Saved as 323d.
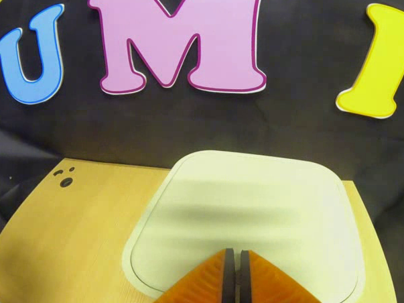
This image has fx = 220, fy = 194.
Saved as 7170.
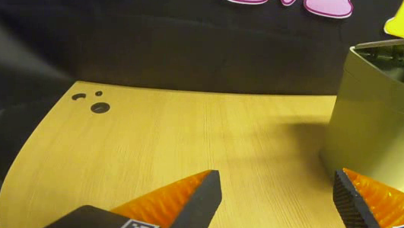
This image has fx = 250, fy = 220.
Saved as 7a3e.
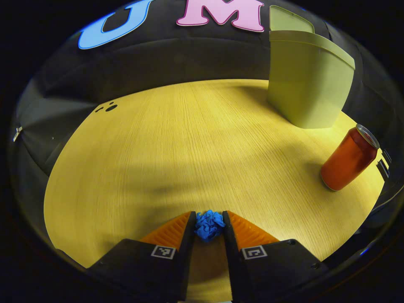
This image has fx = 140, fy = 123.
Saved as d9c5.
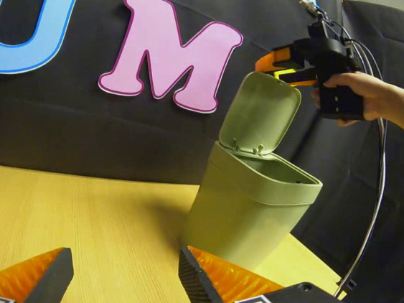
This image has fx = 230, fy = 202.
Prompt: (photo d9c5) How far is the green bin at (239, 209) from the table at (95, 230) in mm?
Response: 318 millimeters

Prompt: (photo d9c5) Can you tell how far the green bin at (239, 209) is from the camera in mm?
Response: 389 millimeters

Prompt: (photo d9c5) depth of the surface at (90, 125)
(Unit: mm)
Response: 539 millimeters

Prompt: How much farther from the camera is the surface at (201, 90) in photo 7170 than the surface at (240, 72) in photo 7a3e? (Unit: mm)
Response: 215 millimeters

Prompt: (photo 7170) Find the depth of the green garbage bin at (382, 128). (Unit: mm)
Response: 293 millimeters

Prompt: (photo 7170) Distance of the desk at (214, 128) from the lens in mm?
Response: 595 millimeters

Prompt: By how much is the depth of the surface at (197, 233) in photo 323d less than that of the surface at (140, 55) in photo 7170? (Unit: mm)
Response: 448 millimeters

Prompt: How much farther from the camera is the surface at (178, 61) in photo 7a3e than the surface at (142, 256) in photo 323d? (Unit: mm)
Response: 256 millimeters

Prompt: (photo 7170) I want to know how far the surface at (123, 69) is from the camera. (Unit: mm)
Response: 663 millimeters

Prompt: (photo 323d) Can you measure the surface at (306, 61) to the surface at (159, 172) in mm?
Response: 533 millimeters

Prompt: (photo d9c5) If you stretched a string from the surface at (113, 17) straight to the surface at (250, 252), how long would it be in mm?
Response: 661 millimeters

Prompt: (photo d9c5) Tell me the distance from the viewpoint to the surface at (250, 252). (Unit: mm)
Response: 438 millimeters

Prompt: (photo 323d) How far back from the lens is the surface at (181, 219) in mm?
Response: 189 millimeters

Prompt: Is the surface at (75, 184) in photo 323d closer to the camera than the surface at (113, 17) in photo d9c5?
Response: no

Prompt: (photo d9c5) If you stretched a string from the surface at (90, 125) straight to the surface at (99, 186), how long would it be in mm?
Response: 221 millimeters

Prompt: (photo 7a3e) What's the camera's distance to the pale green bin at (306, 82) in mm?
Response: 180 millimeters

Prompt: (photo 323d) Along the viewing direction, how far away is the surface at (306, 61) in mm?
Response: 326 millimeters

